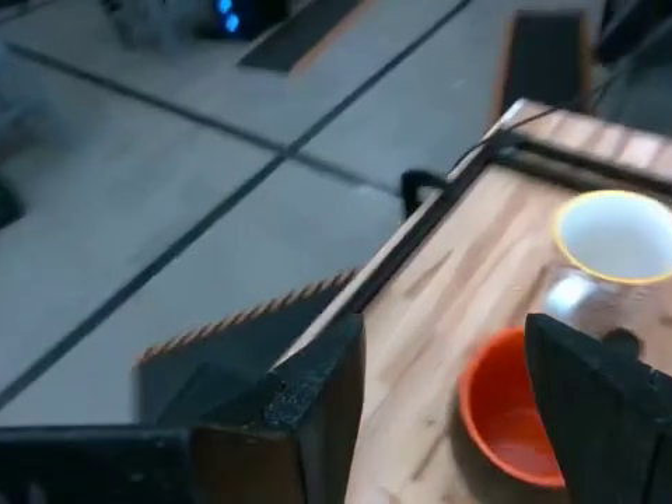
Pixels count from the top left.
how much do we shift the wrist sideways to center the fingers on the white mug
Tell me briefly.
Just about 133 mm to the right.
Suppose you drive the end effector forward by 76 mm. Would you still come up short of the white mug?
Yes.
